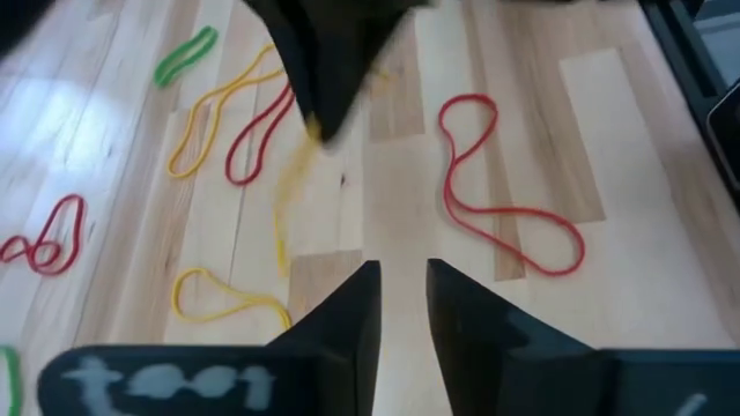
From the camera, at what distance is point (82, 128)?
359 mm

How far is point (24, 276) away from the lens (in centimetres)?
29.7

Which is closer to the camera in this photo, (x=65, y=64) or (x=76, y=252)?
(x=76, y=252)

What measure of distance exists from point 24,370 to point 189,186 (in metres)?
0.17

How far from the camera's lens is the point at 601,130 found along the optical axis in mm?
209

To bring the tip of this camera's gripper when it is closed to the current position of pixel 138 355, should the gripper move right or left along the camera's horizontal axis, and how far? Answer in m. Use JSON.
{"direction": "left", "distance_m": 0.032}

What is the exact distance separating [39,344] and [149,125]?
188 millimetres

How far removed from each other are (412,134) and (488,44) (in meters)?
0.09

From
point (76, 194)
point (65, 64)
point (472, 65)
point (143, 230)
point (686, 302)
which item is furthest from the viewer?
point (65, 64)

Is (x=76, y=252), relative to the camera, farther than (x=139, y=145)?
No

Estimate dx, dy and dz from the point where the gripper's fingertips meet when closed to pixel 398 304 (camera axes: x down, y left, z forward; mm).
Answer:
(31, -4, 93)

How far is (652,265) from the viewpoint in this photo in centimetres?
17.5

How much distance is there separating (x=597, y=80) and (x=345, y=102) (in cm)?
15.5

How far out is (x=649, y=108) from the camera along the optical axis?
0.21 meters

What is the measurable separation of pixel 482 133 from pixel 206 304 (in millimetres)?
204

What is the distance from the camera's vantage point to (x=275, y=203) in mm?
254

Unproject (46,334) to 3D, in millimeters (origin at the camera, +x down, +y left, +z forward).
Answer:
(88, 233, 266)

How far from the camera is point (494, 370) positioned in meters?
0.06

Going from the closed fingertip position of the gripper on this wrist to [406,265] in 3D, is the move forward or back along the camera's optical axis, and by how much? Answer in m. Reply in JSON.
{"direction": "forward", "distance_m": 0.100}

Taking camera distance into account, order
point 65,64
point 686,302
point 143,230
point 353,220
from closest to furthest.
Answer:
point 686,302 < point 353,220 < point 143,230 < point 65,64

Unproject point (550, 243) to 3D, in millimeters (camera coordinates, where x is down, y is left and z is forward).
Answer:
(16, -92, 192)

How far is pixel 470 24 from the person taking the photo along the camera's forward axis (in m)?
0.27

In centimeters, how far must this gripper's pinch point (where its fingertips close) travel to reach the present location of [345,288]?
2.9

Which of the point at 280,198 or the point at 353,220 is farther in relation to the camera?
the point at 280,198

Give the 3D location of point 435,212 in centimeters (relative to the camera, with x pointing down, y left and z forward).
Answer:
(0.0, -3.6, 21.8)

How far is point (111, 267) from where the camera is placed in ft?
0.90
